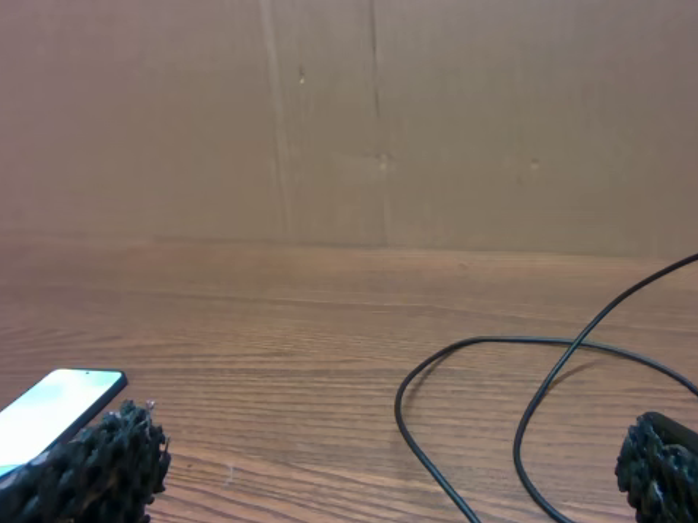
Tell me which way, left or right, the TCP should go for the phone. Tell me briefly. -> Horizontally, the phone is offset from the gripper to the left.
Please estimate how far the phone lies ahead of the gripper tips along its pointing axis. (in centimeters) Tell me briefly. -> The axial distance from the jaws to the phone is 21.8 centimetres.
